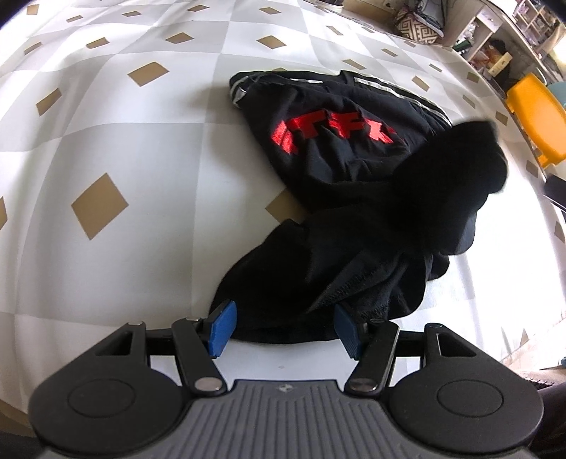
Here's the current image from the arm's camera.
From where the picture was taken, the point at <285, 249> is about 0.17 m away.
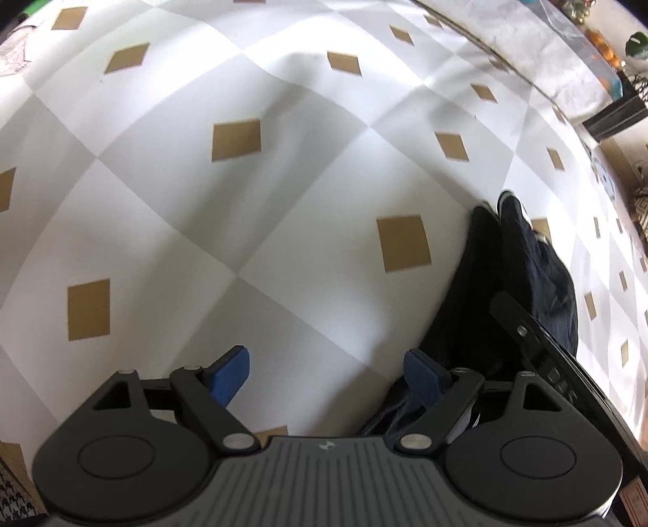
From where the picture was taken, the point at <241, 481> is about 0.05 m away.
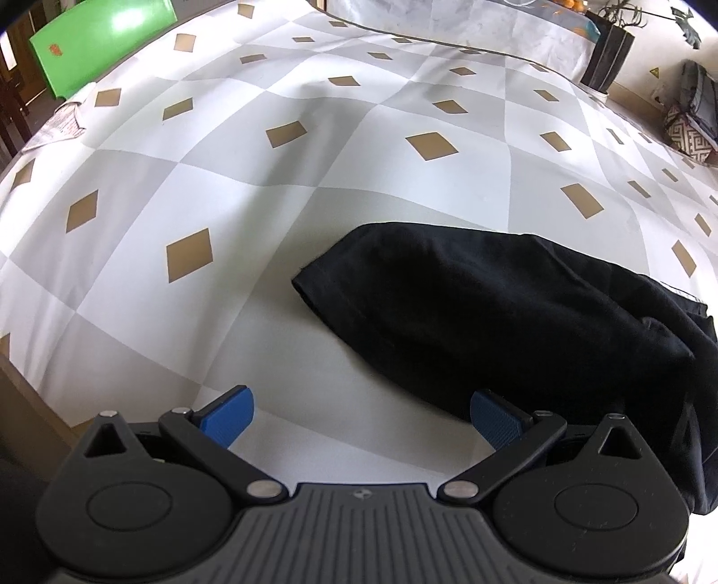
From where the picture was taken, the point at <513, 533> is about 0.05 m away.
